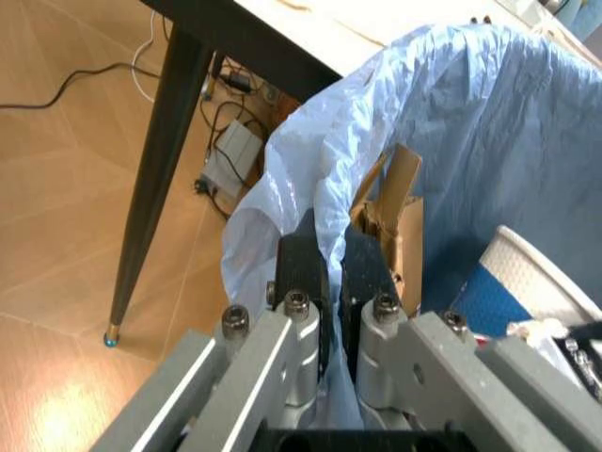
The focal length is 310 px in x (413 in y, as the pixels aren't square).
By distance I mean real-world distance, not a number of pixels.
### Any idea how far the spot at x=206, y=25 is from the spot at x=121, y=328? Tell me briefly.
It comes to 29.1 inches.

### Say the depth of the spot at x=121, y=328. Tell me briefly.
About 31.0 inches.

### Camera-to-spot at x=51, y=77 range? Tell me briefly.
The depth is 37.3 inches.

### What's the distance to the spot at x=206, y=25 from the camera position? Tell me briefly.
The spot at x=206, y=25 sits about 9.6 inches away.

### Find the distance between the spot at x=27, y=196 and the camera. Tell me briefly.
31.3 inches or so.

